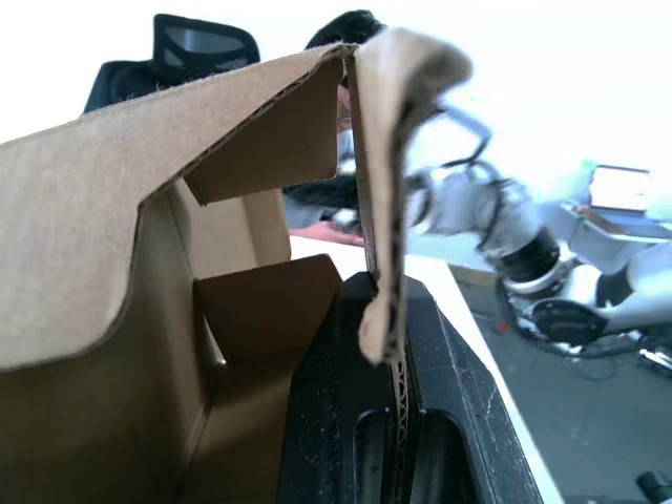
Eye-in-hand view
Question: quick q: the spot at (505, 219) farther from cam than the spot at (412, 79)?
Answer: yes

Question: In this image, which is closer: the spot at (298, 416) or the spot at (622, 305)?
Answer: the spot at (298, 416)

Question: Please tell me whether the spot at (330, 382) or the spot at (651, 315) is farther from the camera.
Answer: The spot at (651, 315) is the farther one.

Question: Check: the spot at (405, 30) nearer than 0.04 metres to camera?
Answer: no

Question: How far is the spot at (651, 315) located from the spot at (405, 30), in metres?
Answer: I get 0.387 metres.

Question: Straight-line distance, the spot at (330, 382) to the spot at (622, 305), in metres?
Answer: That's roughly 0.391 metres.

